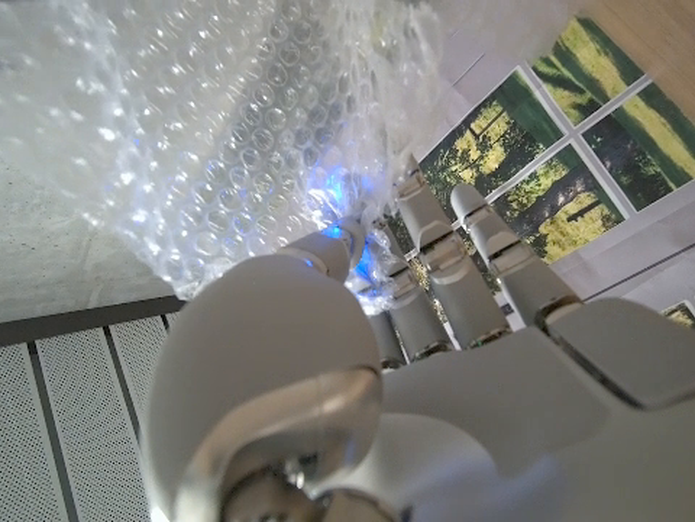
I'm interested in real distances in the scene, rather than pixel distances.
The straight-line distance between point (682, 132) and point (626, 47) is 10.7 cm.
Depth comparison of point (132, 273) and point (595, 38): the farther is point (132, 273).
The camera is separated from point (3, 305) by 111.2 cm.
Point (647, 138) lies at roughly 34.2 cm from the camera.
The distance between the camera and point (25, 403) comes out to 109.9 cm.
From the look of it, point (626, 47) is 33.7 cm from the camera.
